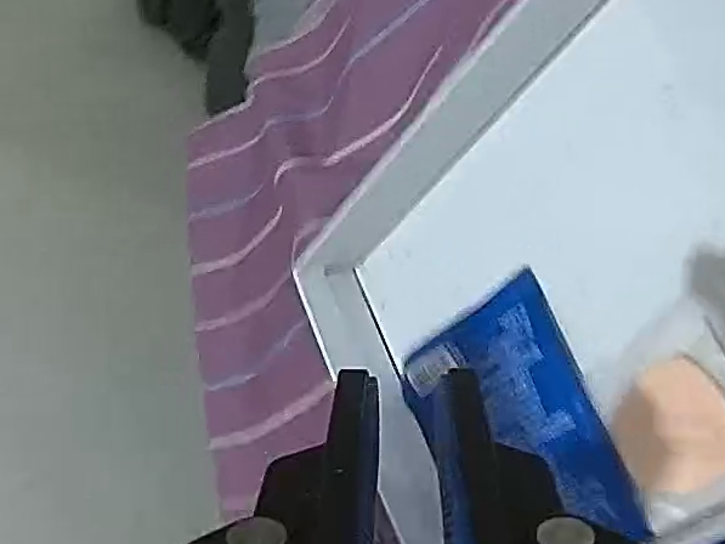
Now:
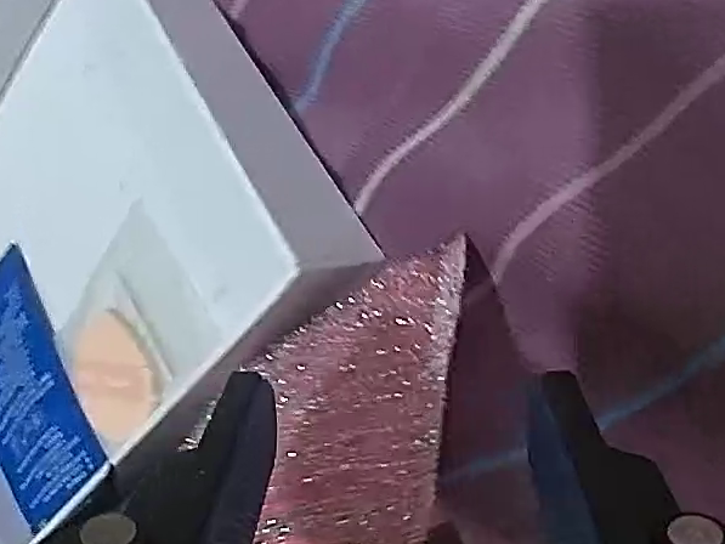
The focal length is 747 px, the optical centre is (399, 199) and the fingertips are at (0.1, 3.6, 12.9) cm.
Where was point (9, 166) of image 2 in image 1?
[515, 177]
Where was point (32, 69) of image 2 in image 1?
[560, 72]
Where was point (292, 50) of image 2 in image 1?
out of view
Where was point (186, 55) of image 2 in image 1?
out of view
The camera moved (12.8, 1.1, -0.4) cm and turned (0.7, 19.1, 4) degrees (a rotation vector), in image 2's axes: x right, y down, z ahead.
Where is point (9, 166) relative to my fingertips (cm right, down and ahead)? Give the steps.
Same point in image 1: (515, 177)
Lens distortion: too large to triangulate
Depth: about 31.1 cm
Right of the camera: about -18.0 cm
Down from the camera: about -1.5 cm
Offset = (right, down, depth) - fingertips = (-18.0, -1.5, 31.1) - (0.1, 3.6, 12.9) = (-18.1, -5.1, 18.2) cm
If I closed now, would that point be between the fingertips? no
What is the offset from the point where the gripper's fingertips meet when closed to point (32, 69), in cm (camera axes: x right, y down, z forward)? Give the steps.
Same point in image 1: (560, 72)
Lens distortion: too large to triangulate
Depth: about 30.2 cm
Right of the camera: about -16.5 cm
Down from the camera: about -5.8 cm
Offset = (right, down, depth) - fingertips = (-16.5, -5.8, 30.2) - (0.1, 3.6, 12.9) = (-16.6, -9.4, 17.3) cm
If I closed now, would that point be between the fingertips? no
